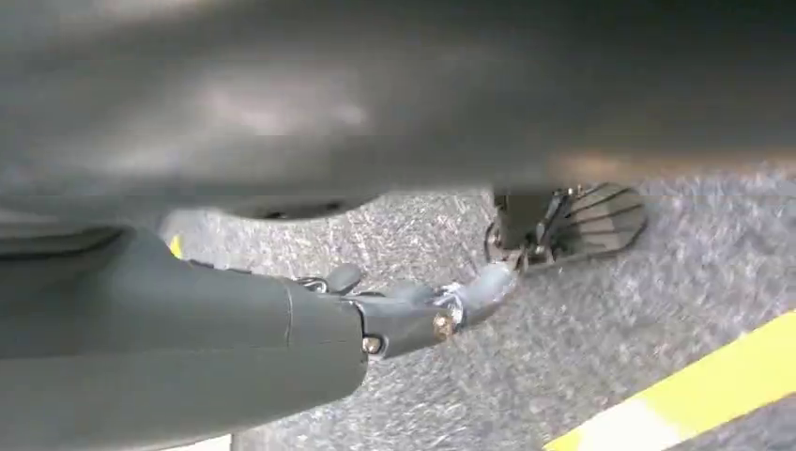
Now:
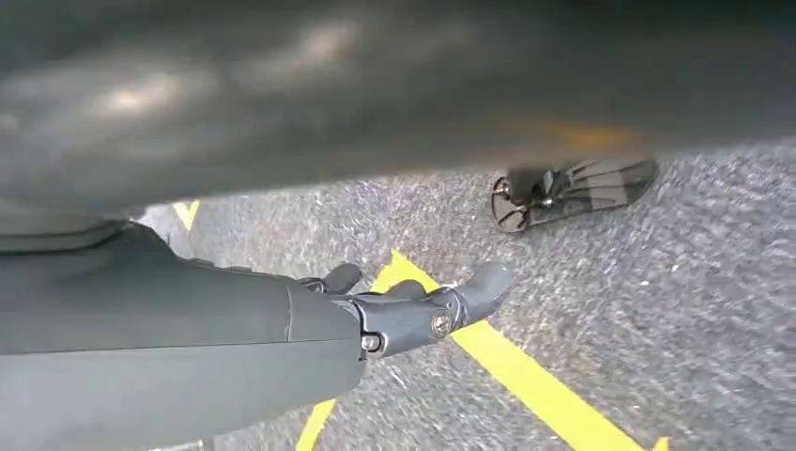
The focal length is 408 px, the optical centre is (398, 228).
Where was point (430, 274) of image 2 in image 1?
hidden
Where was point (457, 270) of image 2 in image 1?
hidden
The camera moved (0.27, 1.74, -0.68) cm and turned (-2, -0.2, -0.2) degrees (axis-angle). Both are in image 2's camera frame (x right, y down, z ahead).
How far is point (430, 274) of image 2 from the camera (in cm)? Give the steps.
Match in image 1: hidden, so can't triangulate
Depth ≈ 80.3 cm
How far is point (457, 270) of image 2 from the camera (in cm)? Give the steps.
Match in image 1: hidden, so can't triangulate
Depth ≈ 75.5 cm
